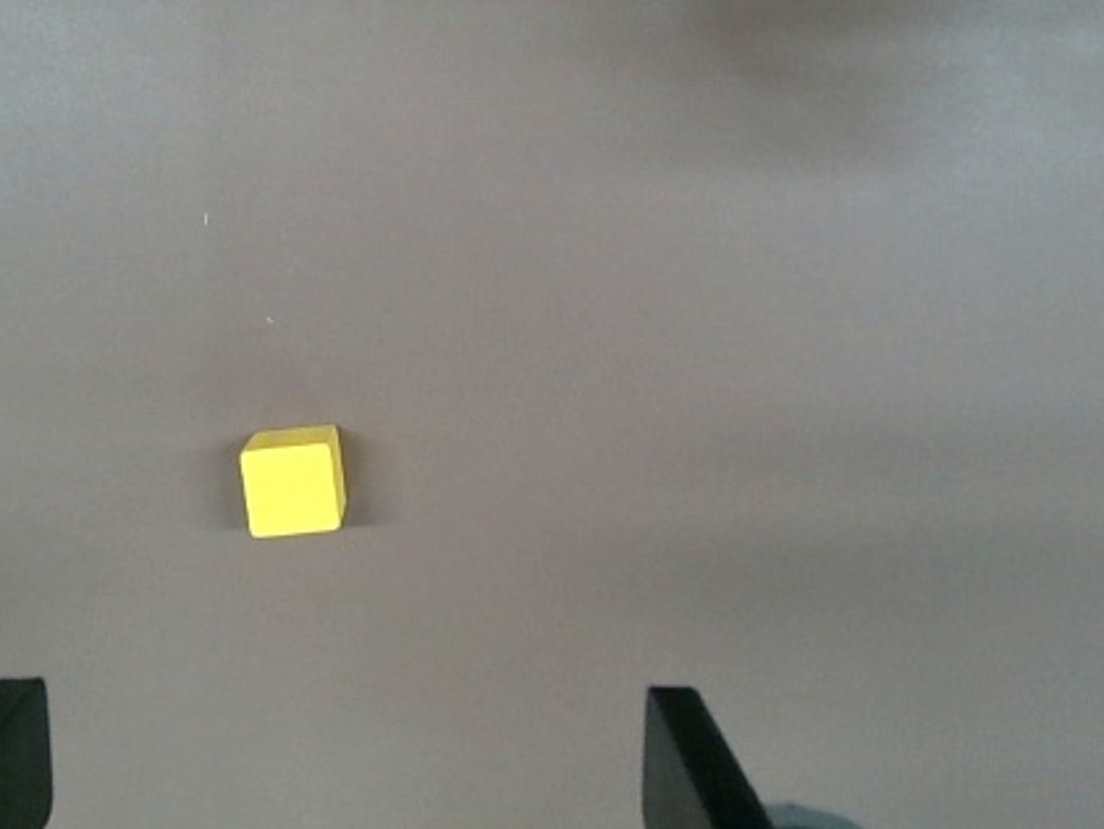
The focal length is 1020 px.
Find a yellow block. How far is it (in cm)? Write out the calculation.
Pixel: (292, 468)
Edge pixels: (246, 487), (342, 476)
Apparent size = √((342 - 246)² + (487 - 476)²) = 97 px
Physical size ≈ 5.2 cm
Depth = focal length · physical size / apparent size = 1020 · 5.2 / 97 = 54.7 cm
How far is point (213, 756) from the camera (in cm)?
62.8
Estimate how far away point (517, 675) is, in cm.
61.7
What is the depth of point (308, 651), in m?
0.616
